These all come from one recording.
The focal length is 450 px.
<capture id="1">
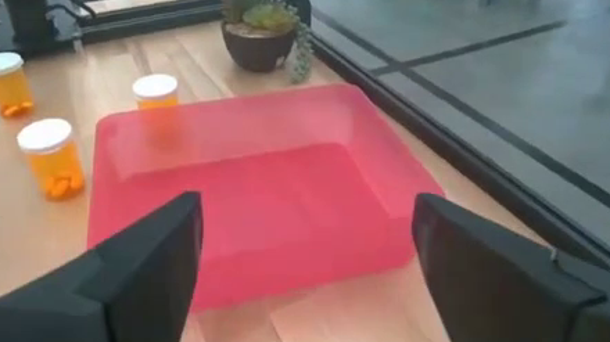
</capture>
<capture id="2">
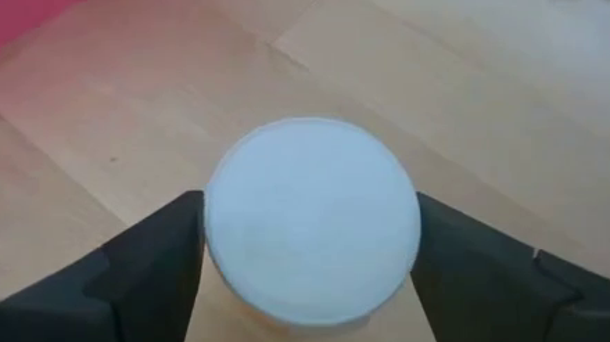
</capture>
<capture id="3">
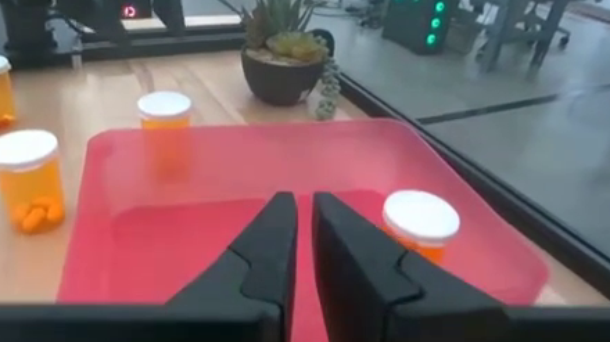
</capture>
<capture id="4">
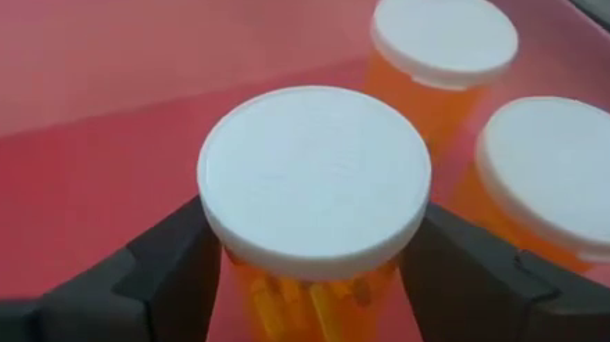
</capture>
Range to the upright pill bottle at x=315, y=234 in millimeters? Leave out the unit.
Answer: 84
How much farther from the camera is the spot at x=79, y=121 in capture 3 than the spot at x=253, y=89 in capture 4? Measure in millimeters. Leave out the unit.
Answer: 237
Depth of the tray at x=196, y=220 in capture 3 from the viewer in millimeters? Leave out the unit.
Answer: 346
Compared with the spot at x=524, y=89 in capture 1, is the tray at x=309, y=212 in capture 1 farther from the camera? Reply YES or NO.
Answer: NO
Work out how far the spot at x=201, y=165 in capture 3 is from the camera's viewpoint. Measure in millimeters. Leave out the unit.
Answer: 351
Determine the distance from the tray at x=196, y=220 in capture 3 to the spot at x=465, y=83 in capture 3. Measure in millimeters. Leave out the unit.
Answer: 3077
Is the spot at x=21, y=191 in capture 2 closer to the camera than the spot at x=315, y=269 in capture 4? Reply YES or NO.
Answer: NO
